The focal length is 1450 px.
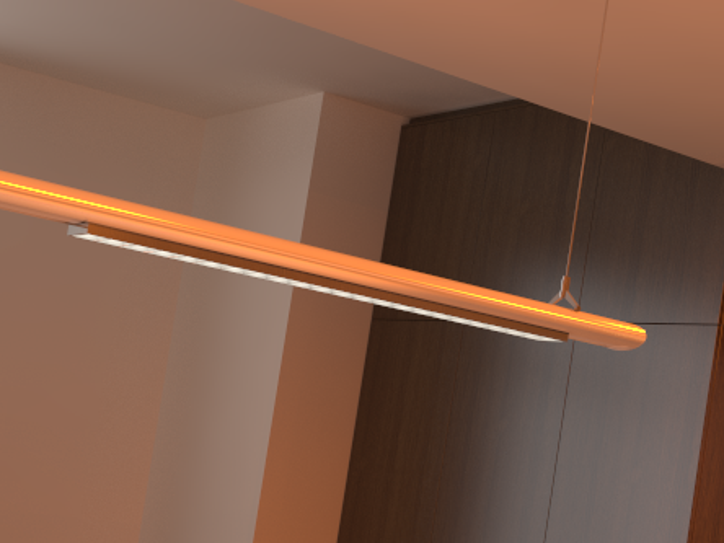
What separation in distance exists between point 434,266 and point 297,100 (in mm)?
964

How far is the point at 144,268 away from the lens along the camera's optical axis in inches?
261

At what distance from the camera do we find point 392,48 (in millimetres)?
3656

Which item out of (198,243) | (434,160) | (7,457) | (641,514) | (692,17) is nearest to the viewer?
(198,243)

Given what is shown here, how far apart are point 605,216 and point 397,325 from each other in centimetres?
122

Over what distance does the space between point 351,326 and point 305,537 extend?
2.90 feet

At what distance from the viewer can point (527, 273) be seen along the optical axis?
5220 mm

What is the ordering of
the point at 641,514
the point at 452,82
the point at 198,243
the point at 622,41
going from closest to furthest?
1. the point at 198,243
2. the point at 622,41
3. the point at 641,514
4. the point at 452,82

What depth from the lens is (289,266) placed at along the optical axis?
2165 mm

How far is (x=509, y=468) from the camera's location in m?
5.08

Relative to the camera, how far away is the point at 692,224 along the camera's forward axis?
4.58 m

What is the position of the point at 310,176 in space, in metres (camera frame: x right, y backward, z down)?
(-0.21, -5.88, -0.38)

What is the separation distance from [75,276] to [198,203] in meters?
0.66

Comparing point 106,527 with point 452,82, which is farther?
point 106,527

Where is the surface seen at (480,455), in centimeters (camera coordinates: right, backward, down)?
(43, -523, 67)

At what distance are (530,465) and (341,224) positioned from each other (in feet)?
4.79

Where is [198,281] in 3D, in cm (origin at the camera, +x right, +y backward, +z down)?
(-74, -655, 5)

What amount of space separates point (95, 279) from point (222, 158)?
2.58ft

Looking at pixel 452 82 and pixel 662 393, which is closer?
pixel 662 393

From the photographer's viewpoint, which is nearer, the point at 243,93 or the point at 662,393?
the point at 662,393

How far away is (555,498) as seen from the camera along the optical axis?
4.85m

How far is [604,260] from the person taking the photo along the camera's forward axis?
4.89 metres

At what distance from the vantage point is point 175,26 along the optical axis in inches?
209
